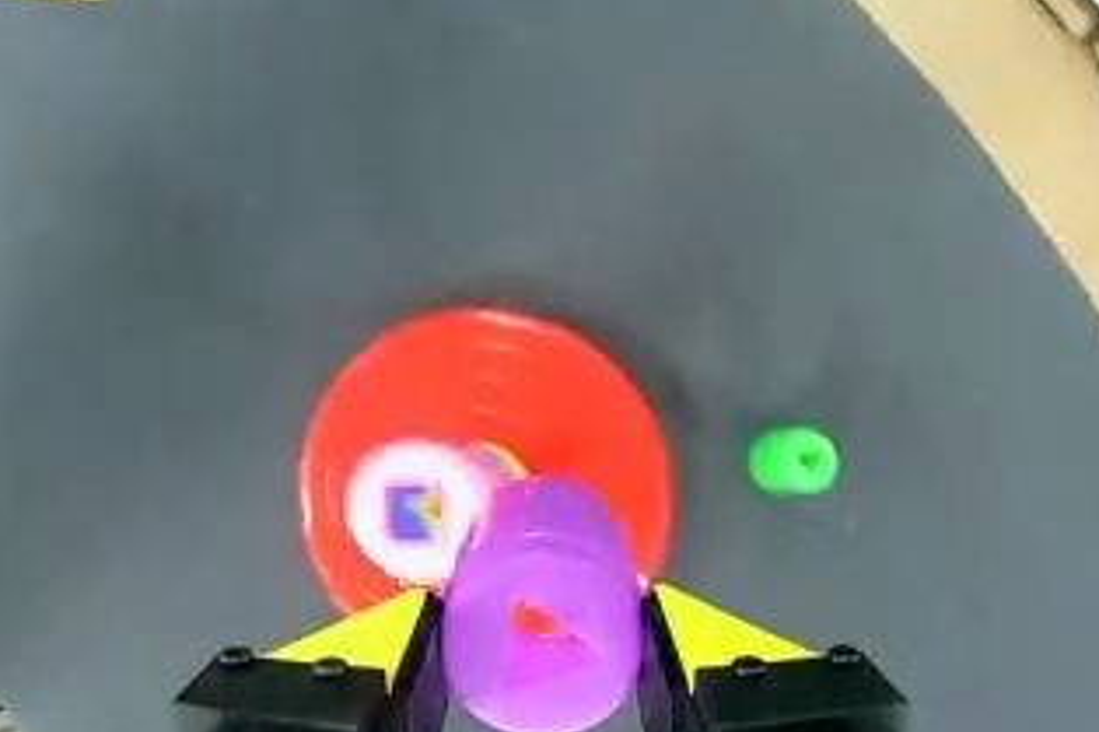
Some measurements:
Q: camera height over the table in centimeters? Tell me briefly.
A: The lens's height over the table is 34.9 centimetres.
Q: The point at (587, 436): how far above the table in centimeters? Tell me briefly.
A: The point at (587, 436) is 2.2 centimetres above the table.
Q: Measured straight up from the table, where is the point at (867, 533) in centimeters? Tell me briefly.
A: Measured up from the table, the point at (867, 533) is at 0.0 centimetres.
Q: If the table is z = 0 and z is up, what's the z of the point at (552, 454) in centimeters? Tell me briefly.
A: Relative to the table, the height of the point at (552, 454) is 2.3 centimetres.
